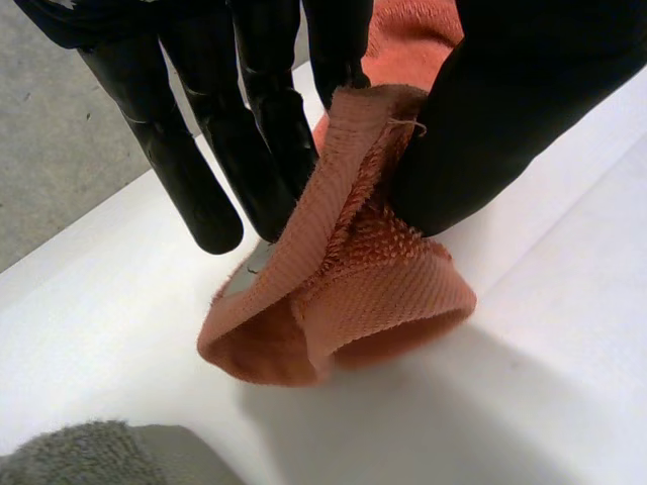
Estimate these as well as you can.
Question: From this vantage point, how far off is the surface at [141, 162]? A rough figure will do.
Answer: Somewhere near 571 mm.

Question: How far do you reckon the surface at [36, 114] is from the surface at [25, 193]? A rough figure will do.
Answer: roughly 102 mm

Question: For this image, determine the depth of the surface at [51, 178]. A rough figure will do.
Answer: It's roughly 521 mm from the lens.

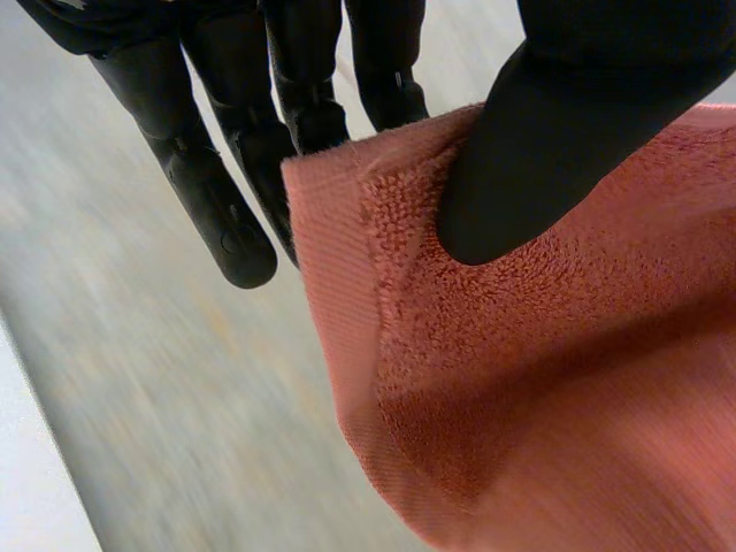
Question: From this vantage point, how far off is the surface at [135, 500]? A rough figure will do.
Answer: Somewhere near 499 mm.

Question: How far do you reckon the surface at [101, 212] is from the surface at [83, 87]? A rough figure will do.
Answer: roughly 182 mm

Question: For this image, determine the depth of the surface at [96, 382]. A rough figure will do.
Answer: It's roughly 526 mm from the lens.

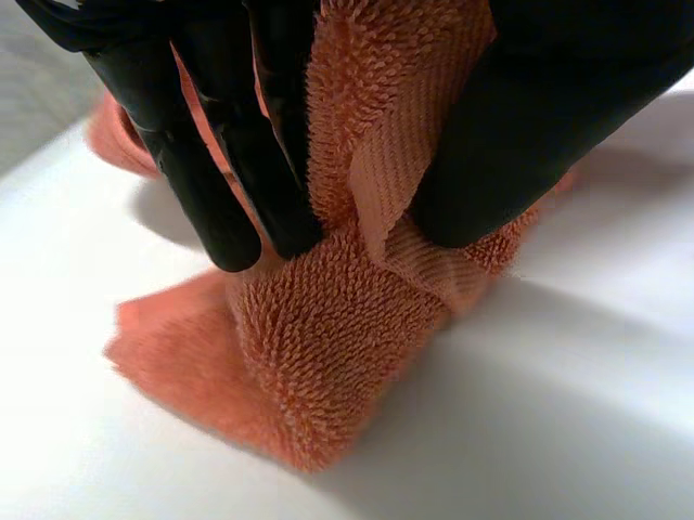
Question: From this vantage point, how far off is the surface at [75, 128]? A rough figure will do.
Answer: Somewhere near 635 mm.

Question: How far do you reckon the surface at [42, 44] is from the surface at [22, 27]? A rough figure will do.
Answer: roughly 27 mm

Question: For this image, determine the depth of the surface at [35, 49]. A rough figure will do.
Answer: It's roughly 597 mm from the lens.

